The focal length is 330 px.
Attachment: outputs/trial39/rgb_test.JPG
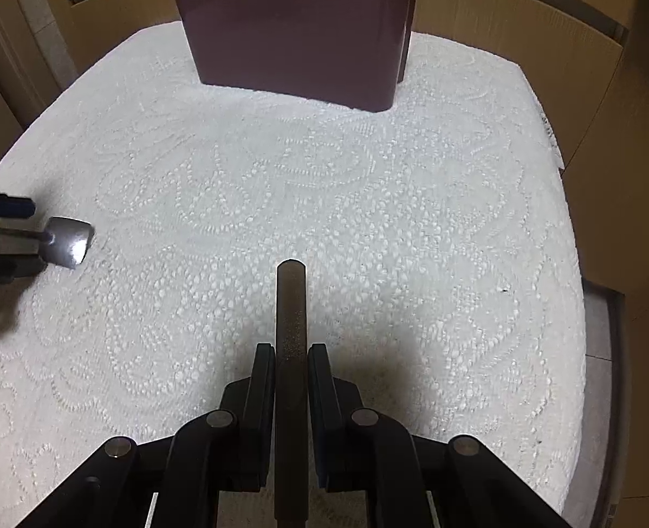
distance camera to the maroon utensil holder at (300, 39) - 0.198 meters.
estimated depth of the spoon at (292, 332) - 0.123 meters.
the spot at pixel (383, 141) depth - 0.217 meters.
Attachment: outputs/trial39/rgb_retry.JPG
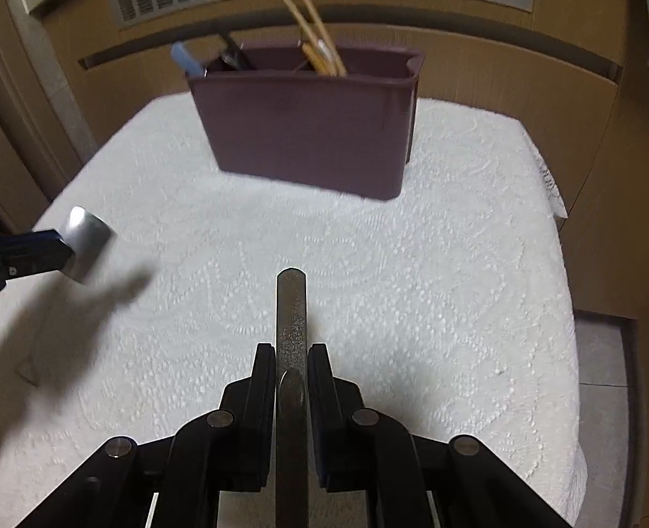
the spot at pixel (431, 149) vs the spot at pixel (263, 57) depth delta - 0.045 meters.
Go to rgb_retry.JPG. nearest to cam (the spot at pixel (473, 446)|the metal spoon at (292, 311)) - The spot at pixel (473, 446).
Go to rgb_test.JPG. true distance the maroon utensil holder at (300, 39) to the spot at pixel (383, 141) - 0.095 meters.
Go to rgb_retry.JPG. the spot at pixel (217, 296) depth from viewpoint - 0.222 meters.
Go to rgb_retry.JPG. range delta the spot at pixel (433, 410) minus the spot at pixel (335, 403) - 0.081 meters.
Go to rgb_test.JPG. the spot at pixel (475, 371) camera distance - 0.141 meters.
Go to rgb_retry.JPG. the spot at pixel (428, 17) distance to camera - 0.309 meters.
